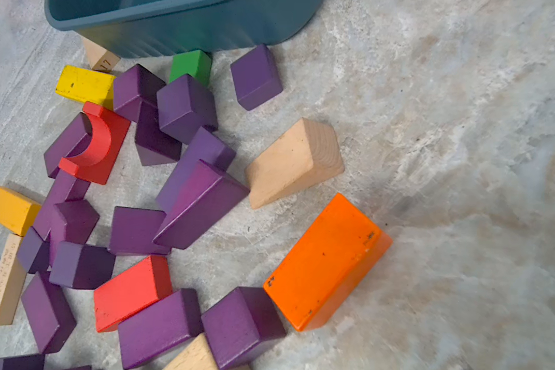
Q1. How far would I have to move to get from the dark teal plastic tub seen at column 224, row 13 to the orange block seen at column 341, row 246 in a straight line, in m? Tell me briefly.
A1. approx 0.151m

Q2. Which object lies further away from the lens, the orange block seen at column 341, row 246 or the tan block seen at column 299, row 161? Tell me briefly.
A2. the tan block

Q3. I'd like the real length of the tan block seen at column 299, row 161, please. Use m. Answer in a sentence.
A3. It measures roughly 0.067m.

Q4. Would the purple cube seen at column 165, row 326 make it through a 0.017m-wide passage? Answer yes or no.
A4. no

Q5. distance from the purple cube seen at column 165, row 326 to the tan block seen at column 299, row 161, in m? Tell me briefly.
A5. 0.142m or so.

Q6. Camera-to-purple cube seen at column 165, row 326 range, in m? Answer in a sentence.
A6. The purple cube seen at column 165, row 326 sits about 0.243m away.

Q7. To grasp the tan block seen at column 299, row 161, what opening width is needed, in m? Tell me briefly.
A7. The tan block seen at column 299, row 161: about 0.035m.

